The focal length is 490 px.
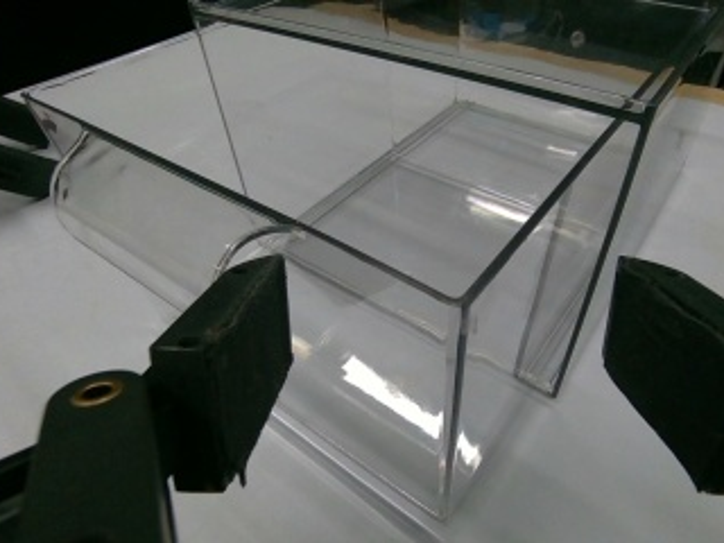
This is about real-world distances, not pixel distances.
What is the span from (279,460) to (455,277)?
10.8cm

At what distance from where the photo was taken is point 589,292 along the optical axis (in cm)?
13.1

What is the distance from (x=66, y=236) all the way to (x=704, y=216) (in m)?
0.34

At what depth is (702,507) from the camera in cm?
14.2

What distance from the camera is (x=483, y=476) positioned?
0.16m

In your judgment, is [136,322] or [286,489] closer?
[286,489]

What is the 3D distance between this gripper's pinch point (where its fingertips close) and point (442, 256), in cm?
12.5

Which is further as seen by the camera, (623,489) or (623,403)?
(623,403)

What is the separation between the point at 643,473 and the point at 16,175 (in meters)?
0.33

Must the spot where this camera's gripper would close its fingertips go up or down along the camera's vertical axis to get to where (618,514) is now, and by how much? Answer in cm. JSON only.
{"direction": "down", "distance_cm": 6.9}

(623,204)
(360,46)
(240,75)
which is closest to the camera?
(623,204)

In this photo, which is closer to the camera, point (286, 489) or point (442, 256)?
point (286, 489)

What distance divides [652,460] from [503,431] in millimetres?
50

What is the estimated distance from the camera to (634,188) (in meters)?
0.11

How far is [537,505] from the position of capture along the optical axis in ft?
0.49

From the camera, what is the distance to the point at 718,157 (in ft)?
0.90

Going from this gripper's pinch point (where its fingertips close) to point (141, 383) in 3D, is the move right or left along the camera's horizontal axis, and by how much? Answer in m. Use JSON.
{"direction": "left", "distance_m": 0.049}

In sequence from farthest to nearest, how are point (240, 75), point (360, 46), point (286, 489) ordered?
1. point (240, 75)
2. point (286, 489)
3. point (360, 46)

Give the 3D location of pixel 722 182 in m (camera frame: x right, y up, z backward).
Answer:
(0.204, 0.051, -0.259)

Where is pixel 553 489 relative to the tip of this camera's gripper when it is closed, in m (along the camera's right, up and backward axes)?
(0.042, -0.064, -0.041)

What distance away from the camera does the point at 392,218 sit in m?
0.25

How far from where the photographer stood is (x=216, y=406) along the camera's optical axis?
7.1 cm

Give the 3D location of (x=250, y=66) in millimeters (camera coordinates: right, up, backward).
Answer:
(-40, 74, -182)

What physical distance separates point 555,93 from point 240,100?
12.7 cm

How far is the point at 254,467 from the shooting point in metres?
0.17

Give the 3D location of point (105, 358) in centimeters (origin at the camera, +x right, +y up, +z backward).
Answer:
(-10.5, -3.6, -21.2)

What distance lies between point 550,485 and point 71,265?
24.1 cm
